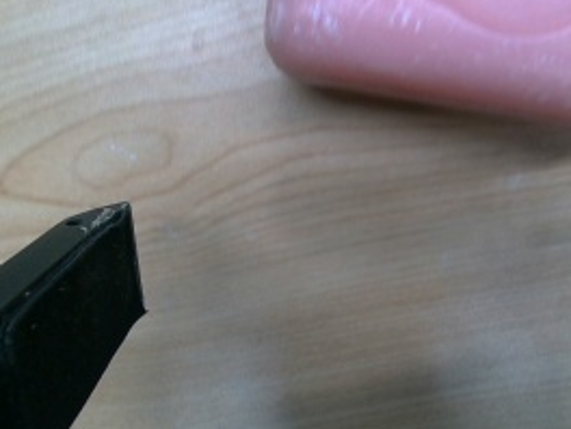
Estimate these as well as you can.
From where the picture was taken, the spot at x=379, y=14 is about 3.0 in away.
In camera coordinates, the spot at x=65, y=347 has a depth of 2.8 in.
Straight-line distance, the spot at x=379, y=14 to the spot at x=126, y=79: 2.5 in.
